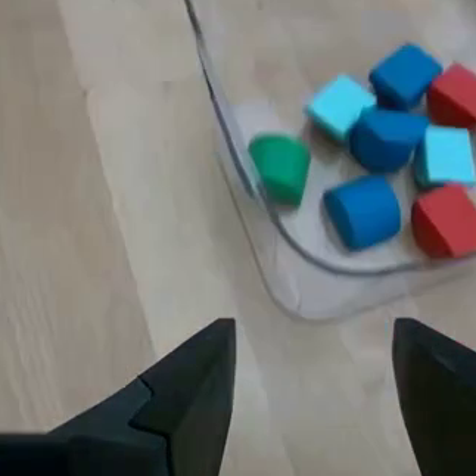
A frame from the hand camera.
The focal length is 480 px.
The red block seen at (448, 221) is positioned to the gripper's right.
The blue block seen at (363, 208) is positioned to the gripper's right.
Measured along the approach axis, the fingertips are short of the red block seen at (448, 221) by 15.1 cm.
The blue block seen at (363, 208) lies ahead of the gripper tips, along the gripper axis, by 15.4 cm.
